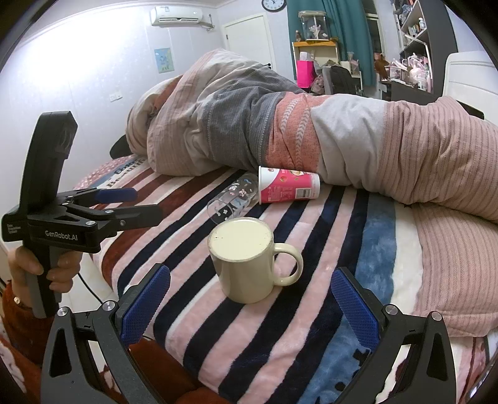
Prompt: Someone ordered these by distance from the lens, farthest first: the cream mug, then the pink-and-white paper cup. Is that correct or wrong?
Response: Wrong

Prompt: To drag a selection box from the center of the cream mug to the center of the pink-and-white paper cup in top-origin pixel coordinates, would the y displacement be positive or negative?
Response: Negative

